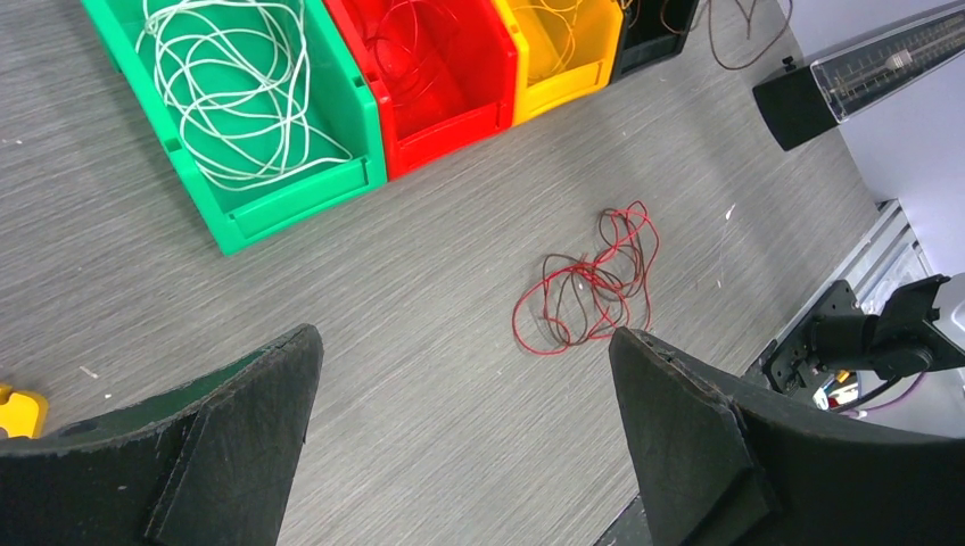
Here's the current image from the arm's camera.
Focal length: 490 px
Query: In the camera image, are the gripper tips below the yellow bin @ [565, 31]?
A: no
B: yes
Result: B
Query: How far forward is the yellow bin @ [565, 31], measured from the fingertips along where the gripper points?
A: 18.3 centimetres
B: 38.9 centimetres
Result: B
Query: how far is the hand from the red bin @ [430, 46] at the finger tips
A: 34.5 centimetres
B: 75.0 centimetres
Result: A
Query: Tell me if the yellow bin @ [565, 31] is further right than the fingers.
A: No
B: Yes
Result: B
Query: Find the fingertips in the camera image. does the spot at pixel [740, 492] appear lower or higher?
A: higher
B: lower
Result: B
